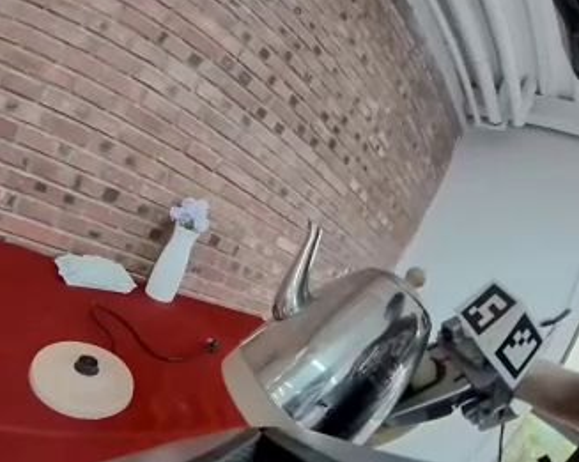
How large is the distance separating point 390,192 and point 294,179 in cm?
69.8

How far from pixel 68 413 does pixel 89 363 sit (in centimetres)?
8.3

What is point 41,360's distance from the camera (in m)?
0.25

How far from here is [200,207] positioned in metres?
0.80

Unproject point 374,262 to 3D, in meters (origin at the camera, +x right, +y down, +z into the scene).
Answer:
(0.522, 0.184, 1.619)

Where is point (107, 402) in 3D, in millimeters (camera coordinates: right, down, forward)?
(-248, 226, 263)

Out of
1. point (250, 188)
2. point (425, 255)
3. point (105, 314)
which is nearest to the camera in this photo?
point (105, 314)

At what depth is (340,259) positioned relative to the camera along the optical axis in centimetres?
140.8

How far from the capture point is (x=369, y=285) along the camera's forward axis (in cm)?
23.7

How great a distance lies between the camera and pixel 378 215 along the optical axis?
4.931 feet

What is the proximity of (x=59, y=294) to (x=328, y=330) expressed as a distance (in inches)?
23.30

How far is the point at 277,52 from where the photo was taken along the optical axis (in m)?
0.90

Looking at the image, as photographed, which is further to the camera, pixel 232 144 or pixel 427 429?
pixel 427 429

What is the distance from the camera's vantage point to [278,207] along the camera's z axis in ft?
3.52

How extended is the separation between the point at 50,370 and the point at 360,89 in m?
1.40

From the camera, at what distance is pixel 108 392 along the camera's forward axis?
28.0 cm

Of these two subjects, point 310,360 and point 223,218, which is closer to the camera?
point 310,360

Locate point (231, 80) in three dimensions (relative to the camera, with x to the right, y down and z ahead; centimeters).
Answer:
(-17.4, -49.0, 82.7)

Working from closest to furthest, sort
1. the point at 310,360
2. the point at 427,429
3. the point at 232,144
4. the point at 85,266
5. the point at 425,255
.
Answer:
the point at 310,360 < the point at 85,266 < the point at 232,144 < the point at 427,429 < the point at 425,255

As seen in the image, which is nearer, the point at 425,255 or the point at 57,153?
the point at 57,153

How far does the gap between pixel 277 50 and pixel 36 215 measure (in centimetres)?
92.4

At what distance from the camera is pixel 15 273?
1.353 feet

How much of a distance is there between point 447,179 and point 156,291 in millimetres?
2011
